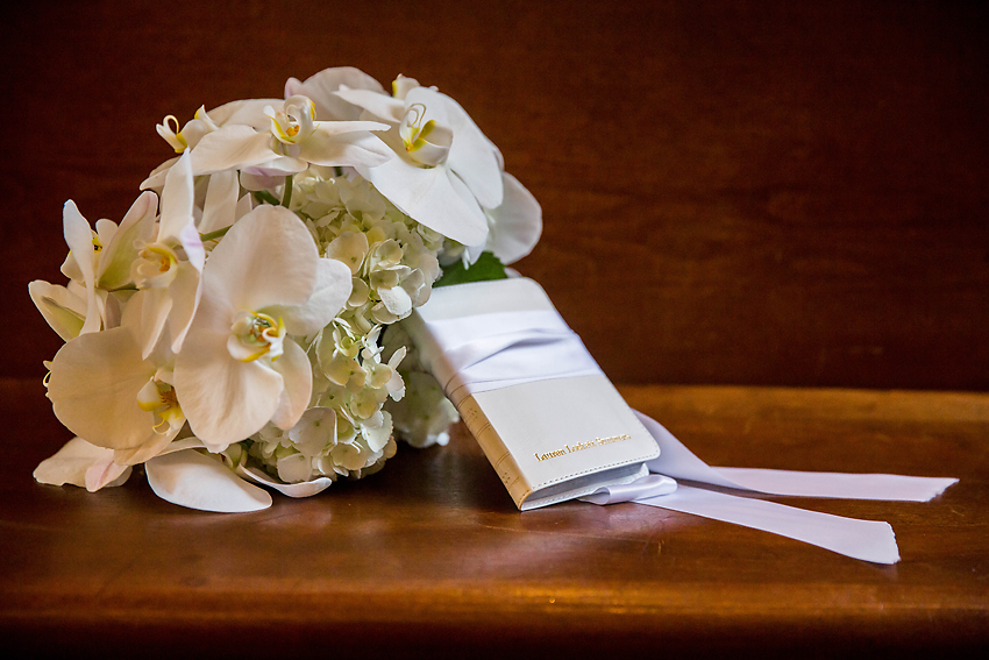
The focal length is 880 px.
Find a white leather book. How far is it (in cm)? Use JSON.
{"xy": [529, 392], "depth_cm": 47.7}
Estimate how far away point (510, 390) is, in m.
0.473
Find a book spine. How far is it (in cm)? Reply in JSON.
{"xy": [470, 412], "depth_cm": 46.2}
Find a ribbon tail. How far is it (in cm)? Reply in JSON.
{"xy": [787, 478], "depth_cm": 52.0}
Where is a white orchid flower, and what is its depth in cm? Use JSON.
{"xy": [256, 328], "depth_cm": 38.9}
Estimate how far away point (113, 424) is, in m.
0.418
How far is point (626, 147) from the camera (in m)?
0.695
